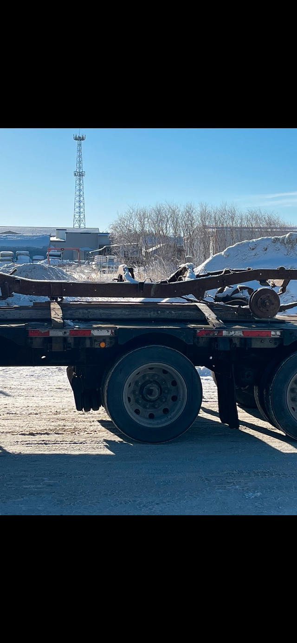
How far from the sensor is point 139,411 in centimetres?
670

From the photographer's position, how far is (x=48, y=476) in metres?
5.49

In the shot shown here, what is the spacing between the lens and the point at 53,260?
44906mm

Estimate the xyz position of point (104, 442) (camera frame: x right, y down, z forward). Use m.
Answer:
(-0.52, 1.43, 6.70)

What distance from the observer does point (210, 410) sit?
336 inches

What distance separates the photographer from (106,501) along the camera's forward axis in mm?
4820

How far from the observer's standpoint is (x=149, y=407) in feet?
22.0

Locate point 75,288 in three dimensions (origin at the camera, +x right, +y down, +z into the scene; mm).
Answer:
(-922, -416, 7211)

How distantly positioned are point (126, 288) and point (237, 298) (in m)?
1.76

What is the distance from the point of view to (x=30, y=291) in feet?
23.5

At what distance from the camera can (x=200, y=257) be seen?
31.1 metres

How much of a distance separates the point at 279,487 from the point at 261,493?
27 cm

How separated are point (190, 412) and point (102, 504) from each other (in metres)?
2.17

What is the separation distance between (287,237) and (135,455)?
54.1 feet

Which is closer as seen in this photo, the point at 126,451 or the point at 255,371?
the point at 126,451

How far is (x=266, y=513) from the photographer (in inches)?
182

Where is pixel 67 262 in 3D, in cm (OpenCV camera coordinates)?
(-582, -420, 4059)

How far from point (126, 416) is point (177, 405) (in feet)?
2.03

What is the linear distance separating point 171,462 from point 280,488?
1207 mm
